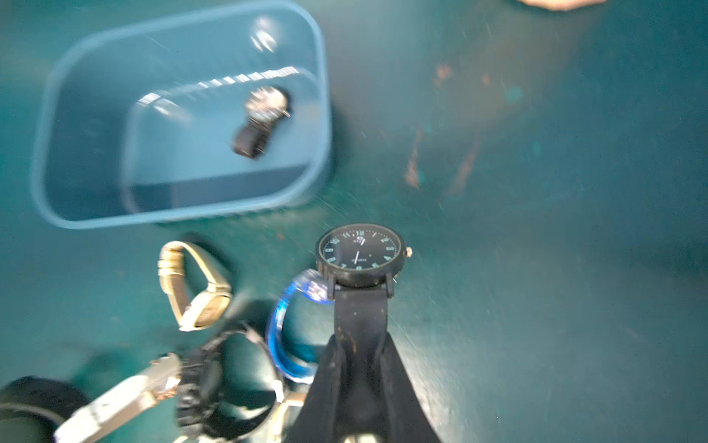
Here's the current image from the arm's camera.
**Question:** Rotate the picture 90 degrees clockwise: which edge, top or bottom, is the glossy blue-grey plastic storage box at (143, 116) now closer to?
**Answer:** top

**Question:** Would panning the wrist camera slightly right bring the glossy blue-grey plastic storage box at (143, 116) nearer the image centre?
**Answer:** no

